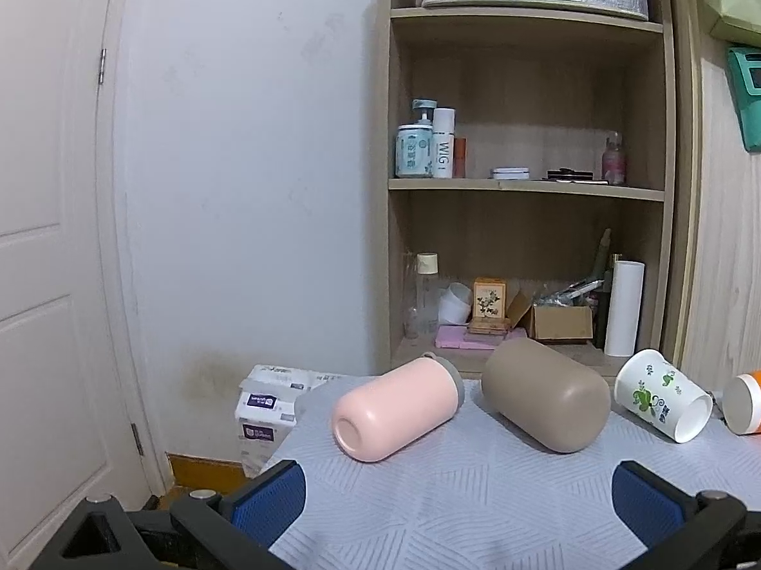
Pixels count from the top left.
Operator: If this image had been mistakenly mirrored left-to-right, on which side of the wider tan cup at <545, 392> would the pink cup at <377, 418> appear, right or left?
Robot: right
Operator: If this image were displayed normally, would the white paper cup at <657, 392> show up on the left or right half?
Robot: right
